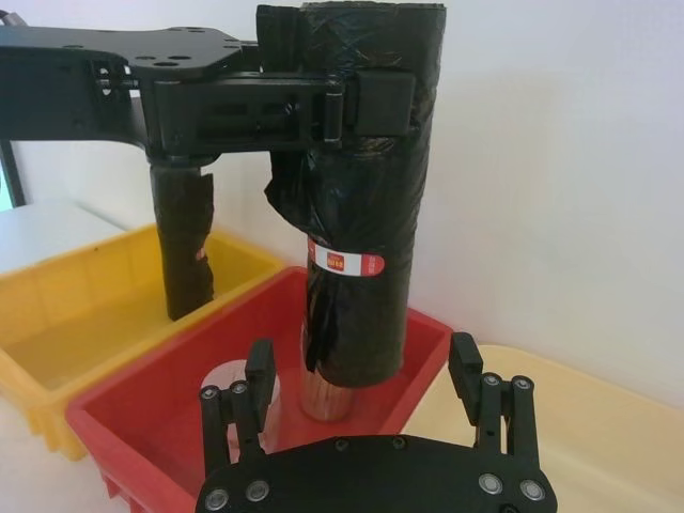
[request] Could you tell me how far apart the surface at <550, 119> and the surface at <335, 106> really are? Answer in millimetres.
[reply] 219 mm
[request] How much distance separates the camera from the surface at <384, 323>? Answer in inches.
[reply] 7.7 in
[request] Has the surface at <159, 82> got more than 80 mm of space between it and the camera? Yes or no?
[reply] yes
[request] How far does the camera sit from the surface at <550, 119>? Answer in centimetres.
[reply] 28.7 cm
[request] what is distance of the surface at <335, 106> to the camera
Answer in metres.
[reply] 0.129 m
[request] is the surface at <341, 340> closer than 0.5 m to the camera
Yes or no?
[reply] yes
